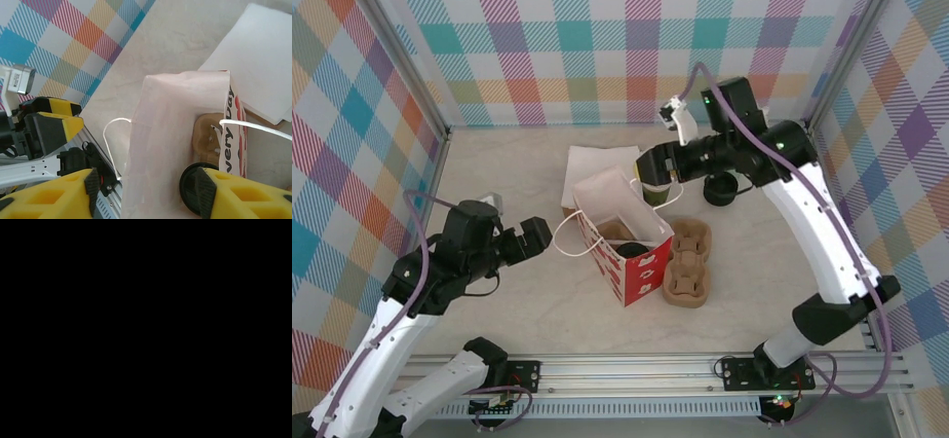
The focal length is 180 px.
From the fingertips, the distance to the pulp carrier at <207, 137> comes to 37.1 cm.
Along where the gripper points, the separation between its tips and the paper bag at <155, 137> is 18.4 cm.
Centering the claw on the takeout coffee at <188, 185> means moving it 7.6 cm to the right and 18.7 cm down.
